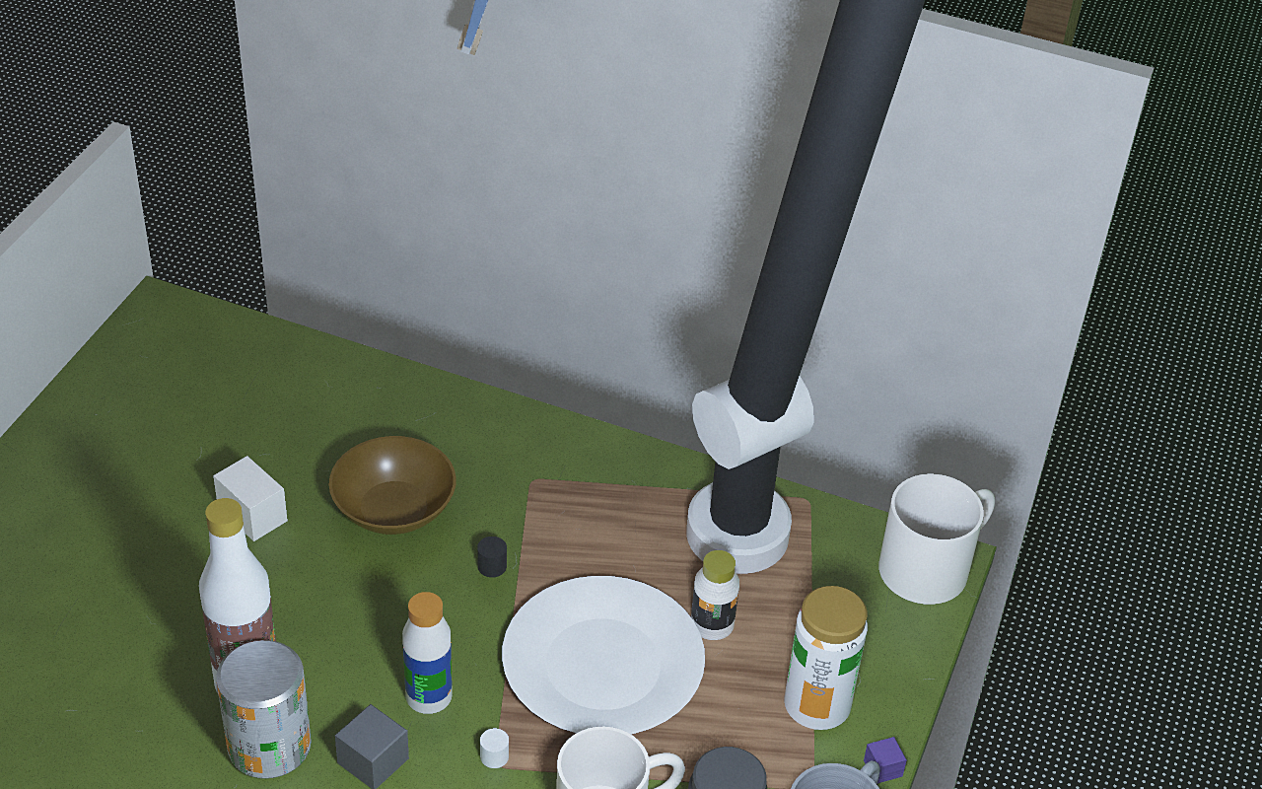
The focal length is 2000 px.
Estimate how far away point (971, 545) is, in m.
1.912
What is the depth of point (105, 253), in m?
2.142
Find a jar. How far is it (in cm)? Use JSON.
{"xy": [825, 657], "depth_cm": 175.4}
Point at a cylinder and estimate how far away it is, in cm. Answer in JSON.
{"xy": [494, 748], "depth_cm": 177.2}
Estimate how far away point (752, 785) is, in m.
1.621
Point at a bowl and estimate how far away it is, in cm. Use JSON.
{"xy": [392, 484], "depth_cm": 202.3}
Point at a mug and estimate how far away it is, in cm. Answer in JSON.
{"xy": [938, 518], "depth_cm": 198.5}
